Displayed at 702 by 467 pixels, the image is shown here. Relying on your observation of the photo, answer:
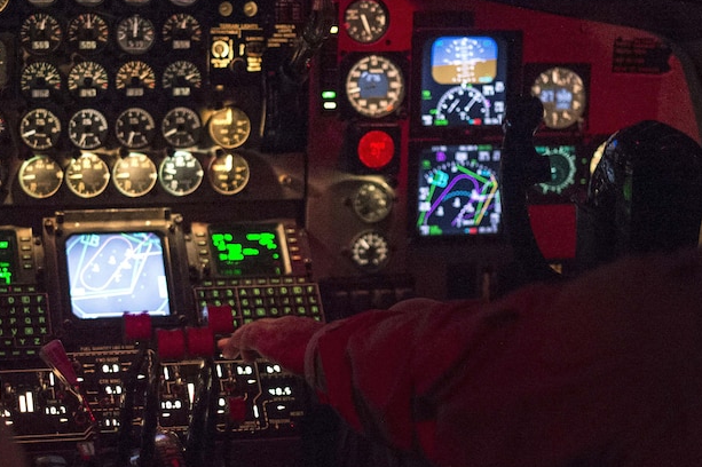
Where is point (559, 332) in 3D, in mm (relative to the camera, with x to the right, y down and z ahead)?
(197, 93, 963)

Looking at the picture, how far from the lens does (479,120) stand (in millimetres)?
3510

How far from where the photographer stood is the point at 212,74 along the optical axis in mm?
3336

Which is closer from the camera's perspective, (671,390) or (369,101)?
(671,390)

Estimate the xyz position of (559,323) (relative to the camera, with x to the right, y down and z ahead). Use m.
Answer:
(0.20, 0.08, 0.97)

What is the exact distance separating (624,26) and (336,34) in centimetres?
103

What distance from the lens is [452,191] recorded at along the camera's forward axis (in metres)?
3.55

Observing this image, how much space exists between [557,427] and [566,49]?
2.76 m

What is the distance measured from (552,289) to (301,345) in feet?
1.23

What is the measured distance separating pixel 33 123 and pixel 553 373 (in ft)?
8.69

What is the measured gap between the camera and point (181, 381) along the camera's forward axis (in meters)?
3.12

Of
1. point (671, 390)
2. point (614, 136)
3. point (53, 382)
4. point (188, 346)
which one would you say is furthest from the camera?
point (53, 382)

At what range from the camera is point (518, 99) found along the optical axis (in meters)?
2.49

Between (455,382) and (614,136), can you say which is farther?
(614,136)

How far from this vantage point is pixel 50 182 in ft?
10.8

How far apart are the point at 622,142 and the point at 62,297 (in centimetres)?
193

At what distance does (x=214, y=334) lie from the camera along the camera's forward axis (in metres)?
3.07

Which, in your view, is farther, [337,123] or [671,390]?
[337,123]

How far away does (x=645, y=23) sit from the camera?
3.50 m

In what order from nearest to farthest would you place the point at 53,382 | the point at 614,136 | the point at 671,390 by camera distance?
the point at 671,390 < the point at 614,136 < the point at 53,382

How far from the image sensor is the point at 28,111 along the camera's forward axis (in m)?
3.27

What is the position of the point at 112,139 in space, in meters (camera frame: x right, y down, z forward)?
(-0.78, -0.31, 3.31)

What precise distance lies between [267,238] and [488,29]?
3.45ft
